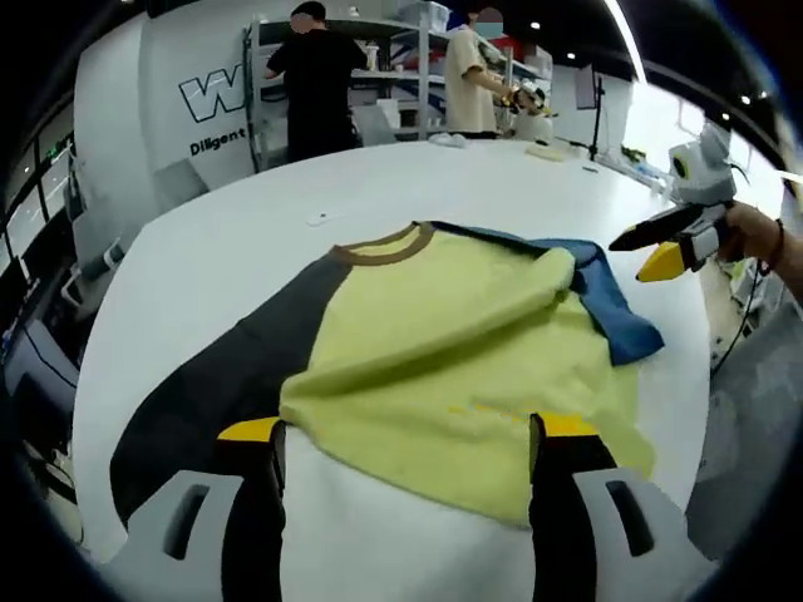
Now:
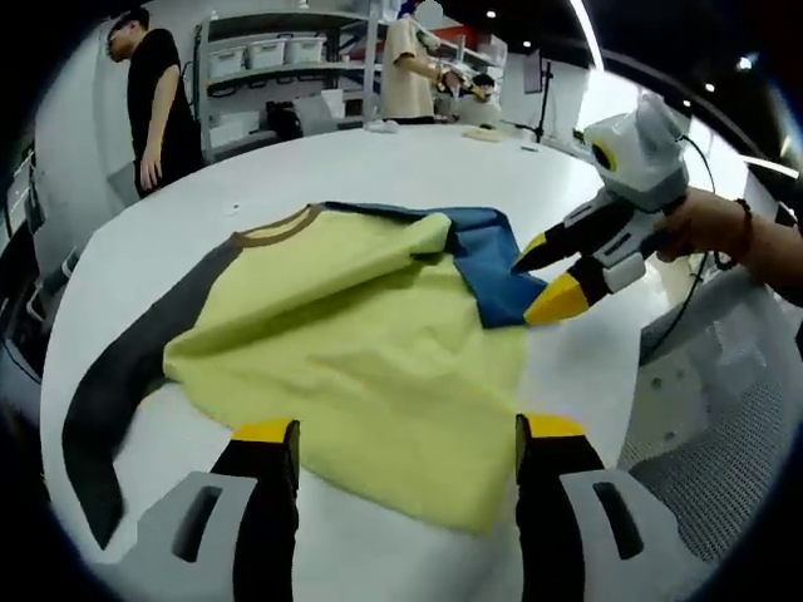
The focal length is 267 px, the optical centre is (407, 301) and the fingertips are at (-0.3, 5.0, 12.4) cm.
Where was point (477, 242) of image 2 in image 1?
[591, 278]
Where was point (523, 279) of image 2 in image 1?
[634, 317]
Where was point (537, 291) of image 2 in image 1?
[644, 329]
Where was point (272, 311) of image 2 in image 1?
[421, 350]
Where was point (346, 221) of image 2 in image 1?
[461, 245]
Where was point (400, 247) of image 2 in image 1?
[545, 286]
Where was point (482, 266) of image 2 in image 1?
[601, 303]
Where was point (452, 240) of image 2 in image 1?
[576, 277]
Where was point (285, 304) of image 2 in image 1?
[436, 343]
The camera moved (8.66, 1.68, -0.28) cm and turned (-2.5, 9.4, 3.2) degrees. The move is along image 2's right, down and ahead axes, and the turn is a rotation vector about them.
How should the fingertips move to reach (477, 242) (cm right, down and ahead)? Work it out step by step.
In image 1: (591, 278)
Lens distortion: too large to triangulate
Depth by eye ≈ 29.6 cm
Right of the camera ≈ 8.1 cm
Down from the camera ≈ -6.8 cm
Offset = (right, down, depth) − fingertips = (8.1, -6.8, 29.6) − (-0.3, 5.0, 12.4) = (8.4, -11.8, 17.2) cm
Between the fingers? no
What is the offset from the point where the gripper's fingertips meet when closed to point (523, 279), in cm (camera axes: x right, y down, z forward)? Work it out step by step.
In image 1: (634, 317)
Lens distortion: too large to triangulate
Depth by eye ≈ 23.8 cm
Right of the camera ≈ 11.1 cm
Down from the camera ≈ -2.1 cm
Offset = (right, down, depth) − fingertips = (11.1, -2.1, 23.8) − (-0.3, 5.0, 12.4) = (11.4, -7.1, 11.4) cm
Between the fingers? no
